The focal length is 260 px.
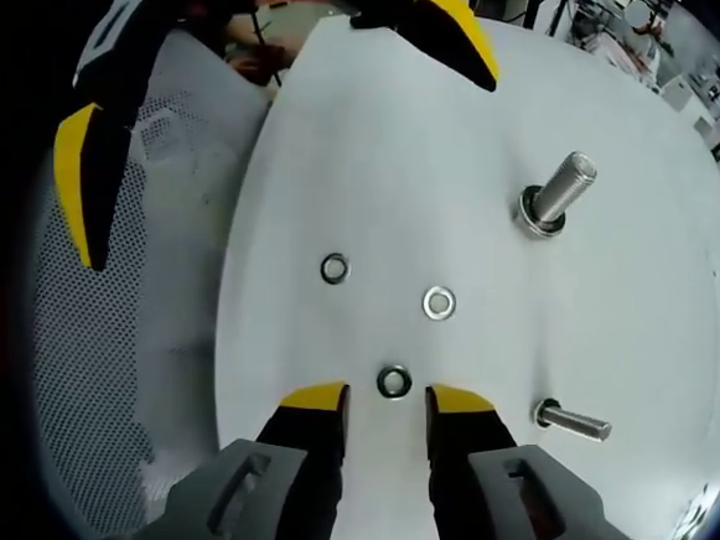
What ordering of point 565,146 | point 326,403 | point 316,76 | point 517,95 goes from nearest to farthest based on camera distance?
point 326,403 < point 565,146 < point 517,95 < point 316,76

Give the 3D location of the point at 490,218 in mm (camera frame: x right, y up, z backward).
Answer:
(84, 34, -153)

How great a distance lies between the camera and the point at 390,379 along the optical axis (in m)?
0.135

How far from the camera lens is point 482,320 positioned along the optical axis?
0.448 feet

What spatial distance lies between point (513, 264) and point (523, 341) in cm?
4.8

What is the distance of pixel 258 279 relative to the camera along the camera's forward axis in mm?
164

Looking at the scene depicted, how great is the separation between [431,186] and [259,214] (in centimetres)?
12.3

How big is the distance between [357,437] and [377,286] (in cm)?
8.9

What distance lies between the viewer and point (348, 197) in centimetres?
17.1

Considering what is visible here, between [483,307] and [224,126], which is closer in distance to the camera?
[483,307]

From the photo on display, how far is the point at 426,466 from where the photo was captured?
116 millimetres

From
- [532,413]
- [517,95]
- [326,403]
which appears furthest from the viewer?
[517,95]

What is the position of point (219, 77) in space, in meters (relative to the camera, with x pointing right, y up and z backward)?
(-0.133, 0.176, -0.167)

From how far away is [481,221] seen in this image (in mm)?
154

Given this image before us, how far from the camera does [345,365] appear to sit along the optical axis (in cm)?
14.0

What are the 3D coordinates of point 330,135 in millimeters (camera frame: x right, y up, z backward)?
(-25, 109, -192)

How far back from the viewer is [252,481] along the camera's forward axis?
51 millimetres

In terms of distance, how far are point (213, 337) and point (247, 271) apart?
0.187 feet

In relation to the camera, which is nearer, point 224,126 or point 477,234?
point 477,234

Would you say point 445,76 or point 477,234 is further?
point 445,76

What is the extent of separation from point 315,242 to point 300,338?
0.199 feet

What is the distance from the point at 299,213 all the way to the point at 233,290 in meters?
0.069

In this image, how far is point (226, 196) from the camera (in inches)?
7.52
